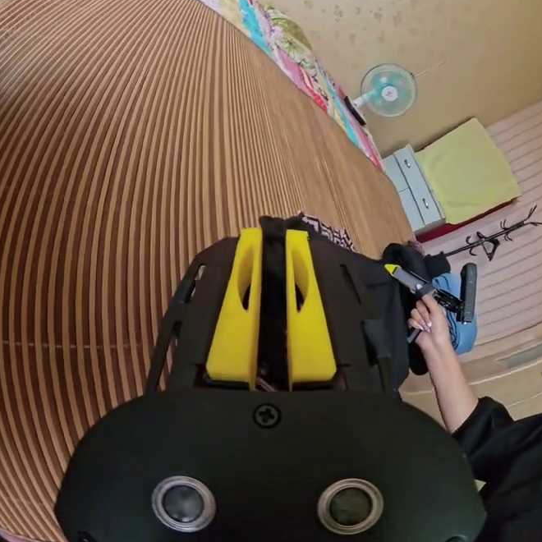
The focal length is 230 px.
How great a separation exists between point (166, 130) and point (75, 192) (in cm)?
12.5

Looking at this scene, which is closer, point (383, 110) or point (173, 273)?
point (173, 273)

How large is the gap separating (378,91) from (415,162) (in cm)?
116.1

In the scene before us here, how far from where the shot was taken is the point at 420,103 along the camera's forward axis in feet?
4.845

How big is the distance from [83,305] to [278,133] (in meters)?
0.424

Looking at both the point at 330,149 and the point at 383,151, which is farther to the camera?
the point at 383,151

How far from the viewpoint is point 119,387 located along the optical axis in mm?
127

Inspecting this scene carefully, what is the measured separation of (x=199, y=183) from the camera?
0.224 metres

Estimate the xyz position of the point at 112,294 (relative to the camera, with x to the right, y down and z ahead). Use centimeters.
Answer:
(-11.1, 2.0, 14.1)

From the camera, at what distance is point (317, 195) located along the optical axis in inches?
16.94

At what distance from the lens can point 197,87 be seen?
0.258 meters

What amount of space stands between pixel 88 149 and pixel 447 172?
2766 millimetres

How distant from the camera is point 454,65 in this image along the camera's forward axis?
0.995 metres

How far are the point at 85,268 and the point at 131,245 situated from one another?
40mm

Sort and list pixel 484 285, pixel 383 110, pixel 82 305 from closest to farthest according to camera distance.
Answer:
pixel 82 305 < pixel 383 110 < pixel 484 285

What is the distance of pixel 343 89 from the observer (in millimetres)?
1350

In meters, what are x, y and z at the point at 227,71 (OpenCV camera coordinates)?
(-0.089, -0.375, 0.328)

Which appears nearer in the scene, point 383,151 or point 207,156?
point 207,156

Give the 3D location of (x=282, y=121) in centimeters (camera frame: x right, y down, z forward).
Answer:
(2.4, -31.7, 42.7)

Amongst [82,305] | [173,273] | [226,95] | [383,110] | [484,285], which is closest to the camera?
[82,305]

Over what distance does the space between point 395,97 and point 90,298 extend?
5.700 ft

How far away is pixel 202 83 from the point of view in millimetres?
269

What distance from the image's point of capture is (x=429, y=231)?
79.49 inches
